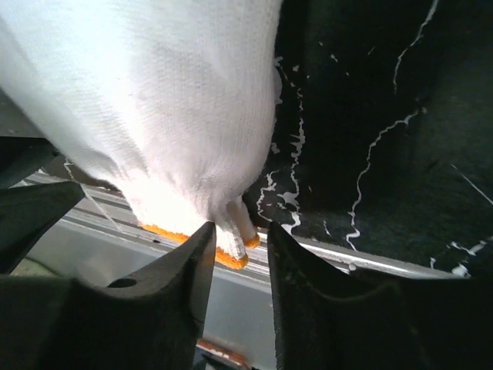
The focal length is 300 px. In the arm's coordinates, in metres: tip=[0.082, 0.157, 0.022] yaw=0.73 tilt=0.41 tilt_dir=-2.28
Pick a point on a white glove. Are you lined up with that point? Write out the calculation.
White glove: at (151, 92)
Where the gripper would land: (242, 226)
Gap right in the picture ≈ -0.031 m
Gap up in the picture ≈ 0.070 m
Picture right, in the arm's axes = (cos(yaw), sin(yaw)) = (cos(0.73), sin(0.73)) = (0.745, 0.667)
Picture up, in the arm's axes = (-sin(yaw), cos(yaw)) = (-0.667, 0.745)
Move = gap right × picture right + gap up × picture up = -0.031 × (0.745, 0.667) + 0.070 × (-0.667, 0.745) = (-0.070, 0.031) m
Goal = tip + move = (0.082, 0.157) + (-0.070, 0.031) = (0.012, 0.188) m
Length of the move = √((-0.070)² + 0.031²) = 0.077 m
Lined up (within 0.02 m)? 0.077 ≥ 0.02, so no
